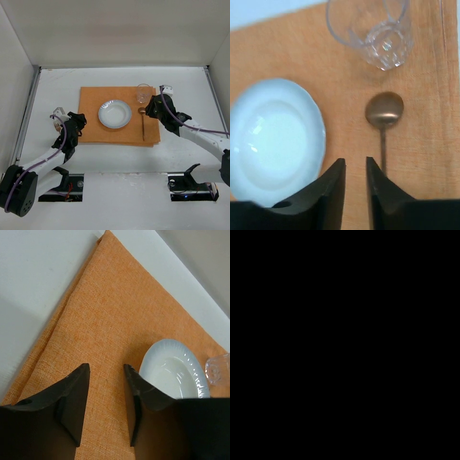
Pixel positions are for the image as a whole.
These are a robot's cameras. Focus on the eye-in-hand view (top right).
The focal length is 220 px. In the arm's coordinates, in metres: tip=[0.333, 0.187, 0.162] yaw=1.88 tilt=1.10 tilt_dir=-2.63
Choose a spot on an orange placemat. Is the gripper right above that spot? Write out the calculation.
Orange placemat: at (423, 144)
Going straight down, the gripper lands at: (397, 168)
Gap right in the picture: about 0.032 m
Gap up in the picture: about 0.027 m
Picture right, in the arm's axes = (cos(yaw), sin(yaw)) = (cos(1.88), sin(1.88)) = (-0.304, 0.953)
Picture up, in the arm's axes = (-sin(yaw), cos(yaw)) = (-0.953, -0.304)
Move = gap right * picture right + gap up * picture up = 0.032 * (-0.304, 0.953) + 0.027 * (-0.953, -0.304) = (-0.035, 0.022) m
Target = tip + move = (0.333, 0.187) + (-0.035, 0.022) = (0.298, 0.209) m
Length of the move = sqrt((-0.035)^2 + 0.022^2) = 0.041 m
Lined up (within 0.02 m)? 0.041 >= 0.02, so no
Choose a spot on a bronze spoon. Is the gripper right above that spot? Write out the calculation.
Bronze spoon: at (384, 110)
Going straight down, the gripper lands at: (397, 168)
Gap right in the picture: about -0.009 m
Gap up in the picture: about 0.067 m
Picture right, in the arm's axes = (cos(yaw), sin(yaw)) = (cos(1.88), sin(1.88)) = (-0.304, 0.953)
Picture up, in the arm's axes = (-sin(yaw), cos(yaw)) = (-0.953, -0.304)
Move = gap right * picture right + gap up * picture up = -0.009 * (-0.304, 0.953) + 0.067 * (-0.953, -0.304) = (-0.061, -0.029) m
Target = tip + move = (0.333, 0.187) + (-0.061, -0.029) = (0.272, 0.158) m
Length of the move = sqrt((-0.061)^2 + (-0.029)^2) = 0.068 m
Lined up (within 0.02 m)? 0.068 >= 0.02, so no
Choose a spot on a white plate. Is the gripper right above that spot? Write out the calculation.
White plate: at (270, 137)
Going straight down, the gripper lands at: (397, 168)
Gap right in the picture: about -0.187 m
Gap up in the picture: about 0.047 m
Picture right, in the arm's axes = (cos(yaw), sin(yaw)) = (cos(1.88), sin(1.88)) = (-0.304, 0.953)
Picture up, in the arm's axes = (-sin(yaw), cos(yaw)) = (-0.953, -0.304)
Move = gap right * picture right + gap up * picture up = -0.187 * (-0.304, 0.953) + 0.047 * (-0.953, -0.304) = (0.012, -0.192) m
Target = tip + move = (0.333, 0.187) + (0.012, -0.192) = (0.345, -0.005) m
Length of the move = sqrt(0.012^2 + (-0.192)^2) = 0.192 m
Lined up (within 0.02 m)? 0.192 >= 0.02, so no
